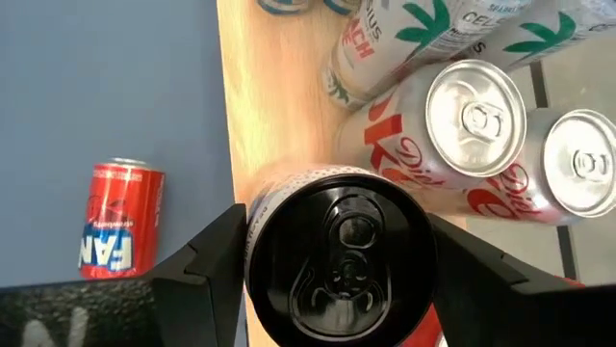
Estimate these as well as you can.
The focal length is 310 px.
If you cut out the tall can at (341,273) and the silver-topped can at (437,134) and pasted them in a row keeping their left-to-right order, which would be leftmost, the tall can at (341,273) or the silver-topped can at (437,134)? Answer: The tall can
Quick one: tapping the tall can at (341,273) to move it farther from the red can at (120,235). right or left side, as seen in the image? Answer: Left
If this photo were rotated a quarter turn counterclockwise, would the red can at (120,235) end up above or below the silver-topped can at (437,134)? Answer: Below
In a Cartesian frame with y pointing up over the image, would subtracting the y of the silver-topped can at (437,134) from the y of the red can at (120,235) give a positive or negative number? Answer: Negative
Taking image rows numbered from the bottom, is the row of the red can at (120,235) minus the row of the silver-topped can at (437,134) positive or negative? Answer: Negative
